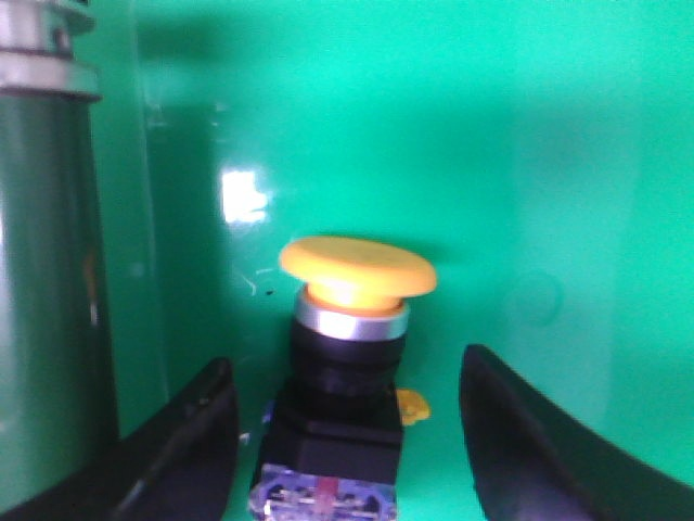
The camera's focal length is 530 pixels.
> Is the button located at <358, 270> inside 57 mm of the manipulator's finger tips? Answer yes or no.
yes
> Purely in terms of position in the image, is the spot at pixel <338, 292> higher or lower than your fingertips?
higher
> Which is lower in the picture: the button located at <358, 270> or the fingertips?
the fingertips
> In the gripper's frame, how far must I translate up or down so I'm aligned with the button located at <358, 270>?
up 24 mm
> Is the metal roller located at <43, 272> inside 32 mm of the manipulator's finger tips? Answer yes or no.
no
